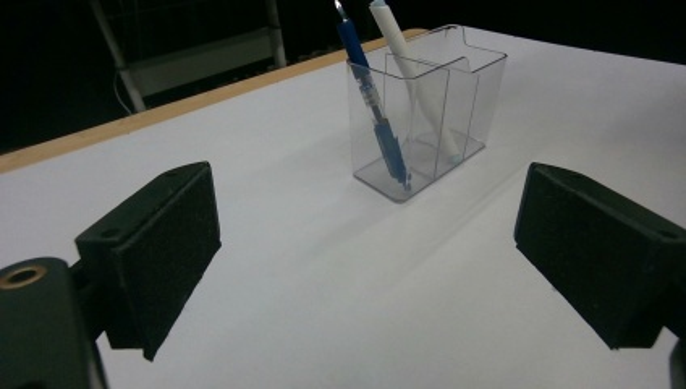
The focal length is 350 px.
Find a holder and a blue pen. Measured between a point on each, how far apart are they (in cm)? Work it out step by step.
Holder: at (437, 88), depth ≈ 23.7 cm
Blue pen: at (387, 140), depth ≈ 25.7 cm
Offset in the image plane ≈ 4.5 cm
Depth offset = 25.7 - 23.7 = 2.0 cm
Total distance = √(offset in the image plane² + depth offset²) = √(4.5² + 2.0²) = 4.9 cm
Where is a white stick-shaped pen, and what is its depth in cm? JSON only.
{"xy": [434, 109], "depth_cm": 24.7}
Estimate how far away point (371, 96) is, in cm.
24.7
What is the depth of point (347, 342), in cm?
19.5
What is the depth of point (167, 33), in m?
1.812
